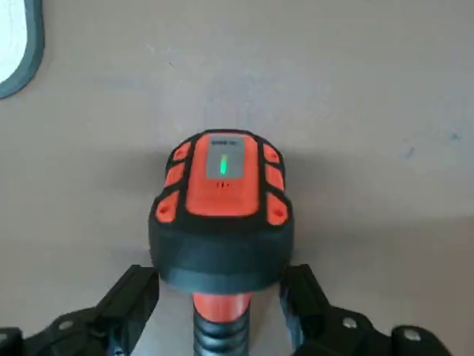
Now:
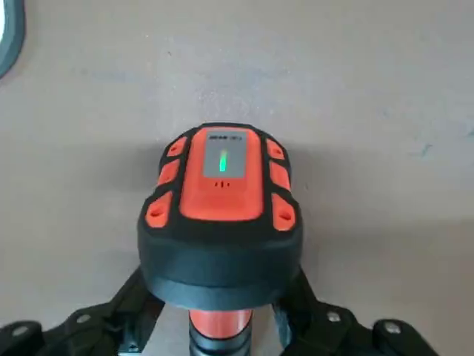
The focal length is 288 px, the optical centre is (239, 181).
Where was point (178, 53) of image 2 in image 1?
[182, 64]
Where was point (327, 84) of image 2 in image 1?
[320, 93]
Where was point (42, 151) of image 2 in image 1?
[56, 153]
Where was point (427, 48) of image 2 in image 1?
[413, 60]
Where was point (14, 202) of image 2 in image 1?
[30, 200]
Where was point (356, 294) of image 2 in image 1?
[347, 289]
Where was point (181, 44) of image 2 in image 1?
[184, 56]
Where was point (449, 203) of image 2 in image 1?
[434, 205]
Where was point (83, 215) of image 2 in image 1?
[93, 213]
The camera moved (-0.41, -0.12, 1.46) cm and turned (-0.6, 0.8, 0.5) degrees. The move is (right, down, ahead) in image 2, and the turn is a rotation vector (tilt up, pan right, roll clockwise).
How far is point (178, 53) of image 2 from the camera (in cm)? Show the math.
Match in image 1: (182, 64)
Lens distortion: small
With the camera's turn undone = (182, 64) rotated by (0.6, -0.8, -0.5) degrees = (177, 61)
Shift in y = 61 − 53 = 8 px, too small to triangulate
Depth by eye ≈ 17.7 cm
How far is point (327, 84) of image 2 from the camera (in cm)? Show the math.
Match in image 1: (320, 93)
Lens distortion: small
With the camera's turn undone = (320, 93) rotated by (0.6, -0.8, -0.5) degrees = (315, 89)
Shift in x = 315 − 327 = -12 px
Pixels from centre = 315 − 239 = 76 px
Depth = (focal length × move right − pixels from centre × move ahead) / shift = (288 × (-0.41) − 76 × 1.46) / (-12) = (-118.08 − 110.96) / (-12) = -229.04 / (-12) = 19.1 cm
